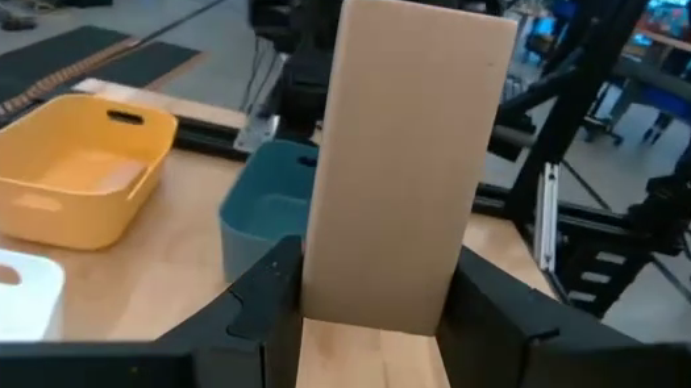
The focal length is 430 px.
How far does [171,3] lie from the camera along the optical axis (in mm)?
4525

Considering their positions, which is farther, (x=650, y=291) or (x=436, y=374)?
(x=650, y=291)

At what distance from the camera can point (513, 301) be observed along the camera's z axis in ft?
0.23

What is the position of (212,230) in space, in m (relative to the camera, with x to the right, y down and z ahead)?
(-0.152, 0.042, 0.479)

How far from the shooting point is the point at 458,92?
0.08m

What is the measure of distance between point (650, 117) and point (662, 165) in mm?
1068

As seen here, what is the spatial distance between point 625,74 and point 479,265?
4546 mm

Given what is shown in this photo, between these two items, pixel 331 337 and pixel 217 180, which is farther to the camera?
pixel 217 180

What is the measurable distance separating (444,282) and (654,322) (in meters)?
2.34

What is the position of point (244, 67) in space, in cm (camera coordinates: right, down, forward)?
(-84.4, -105.0, 348.1)

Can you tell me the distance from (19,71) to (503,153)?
289.8cm

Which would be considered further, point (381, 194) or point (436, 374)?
point (436, 374)

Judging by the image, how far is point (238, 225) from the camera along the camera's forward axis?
0.47 metres

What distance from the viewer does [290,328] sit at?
3.20 inches

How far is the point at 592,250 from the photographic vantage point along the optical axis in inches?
27.20

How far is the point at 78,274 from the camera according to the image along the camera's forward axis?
1.241 ft

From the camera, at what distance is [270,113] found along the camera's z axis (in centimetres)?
70.2
